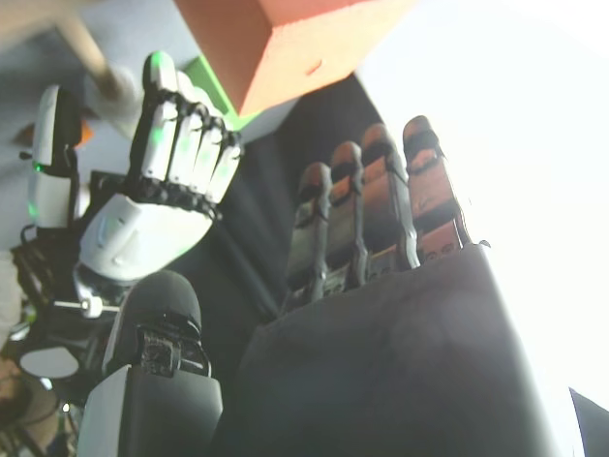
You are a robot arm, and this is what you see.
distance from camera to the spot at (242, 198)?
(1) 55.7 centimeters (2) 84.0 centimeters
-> (2) 84.0 centimeters
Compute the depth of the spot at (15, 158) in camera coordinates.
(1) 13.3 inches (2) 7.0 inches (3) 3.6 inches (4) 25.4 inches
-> (1) 13.3 inches
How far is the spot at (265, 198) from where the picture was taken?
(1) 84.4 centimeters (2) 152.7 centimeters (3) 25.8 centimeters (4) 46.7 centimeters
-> (1) 84.4 centimeters
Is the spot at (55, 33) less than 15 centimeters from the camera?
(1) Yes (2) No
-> (2) No
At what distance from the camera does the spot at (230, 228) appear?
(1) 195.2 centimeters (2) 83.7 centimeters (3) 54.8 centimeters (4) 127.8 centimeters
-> (2) 83.7 centimeters
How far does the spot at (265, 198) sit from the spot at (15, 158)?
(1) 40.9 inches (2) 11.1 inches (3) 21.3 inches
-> (3) 21.3 inches
